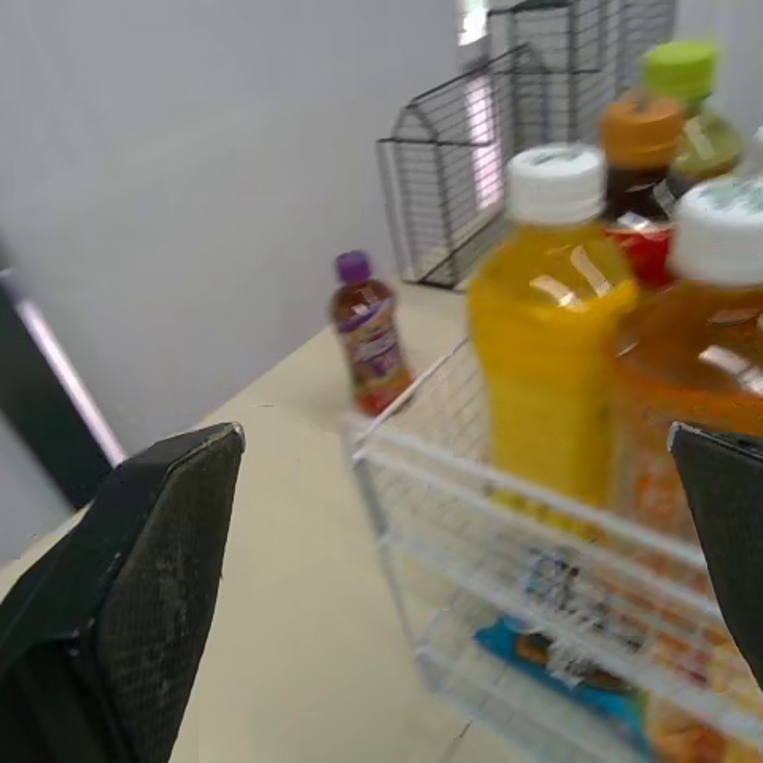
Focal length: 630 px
Let's figure out how wide the white cap @ (x=558, y=178) is.
(A) 15 millimeters
(B) 29 millimeters
(C) 53 millimeters
(D) 98 millimeters
-> (B) 29 millimeters
Which one is more distant from the lens: the green cap @ (x=679, y=70) or the white cap @ (x=558, y=178)?
(A) the white cap
(B) the green cap
-> (B) the green cap
How far do you reckon the green cap @ (x=679, y=70) is from the white cap @ (x=558, y=178)?
(A) 20 millimeters
(B) 36 millimeters
(C) 120 millimeters
(D) 66 millimeters
-> (C) 120 millimeters
